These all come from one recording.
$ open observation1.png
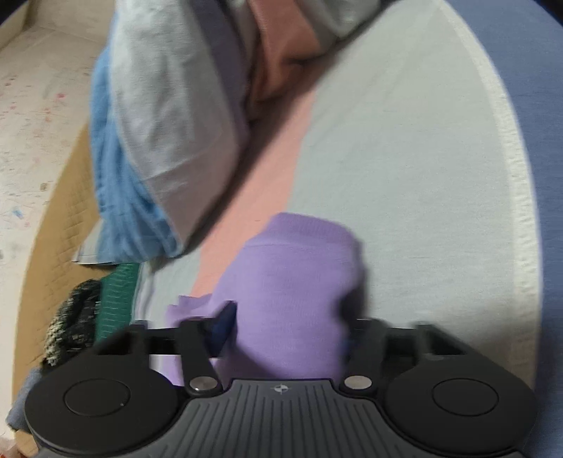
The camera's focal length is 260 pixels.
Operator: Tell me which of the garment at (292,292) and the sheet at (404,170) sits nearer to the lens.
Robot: the garment
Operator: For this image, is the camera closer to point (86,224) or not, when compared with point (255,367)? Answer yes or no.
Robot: no
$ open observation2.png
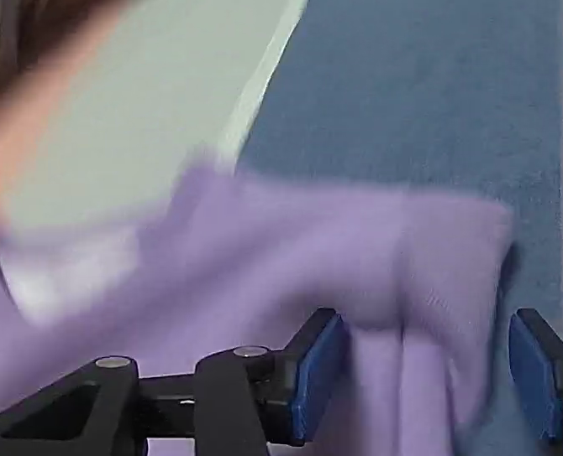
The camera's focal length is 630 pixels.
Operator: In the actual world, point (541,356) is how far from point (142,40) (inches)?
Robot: 13.5 inches
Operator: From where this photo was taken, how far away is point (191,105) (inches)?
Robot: 12.4 inches
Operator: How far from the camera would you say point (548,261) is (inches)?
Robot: 7.0 inches
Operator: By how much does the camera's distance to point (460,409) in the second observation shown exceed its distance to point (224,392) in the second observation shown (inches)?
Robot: 2.0 inches
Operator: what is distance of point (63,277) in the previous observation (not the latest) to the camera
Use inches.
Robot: 30.8 inches
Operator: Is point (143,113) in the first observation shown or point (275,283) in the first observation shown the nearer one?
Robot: point (275,283) in the first observation shown
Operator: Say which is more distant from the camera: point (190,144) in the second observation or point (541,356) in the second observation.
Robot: point (190,144) in the second observation
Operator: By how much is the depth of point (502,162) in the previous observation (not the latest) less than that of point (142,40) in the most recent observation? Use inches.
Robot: 11.9 inches
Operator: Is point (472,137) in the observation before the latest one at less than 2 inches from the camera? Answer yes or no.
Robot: no
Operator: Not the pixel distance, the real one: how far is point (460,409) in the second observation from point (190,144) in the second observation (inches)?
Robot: 7.7 inches
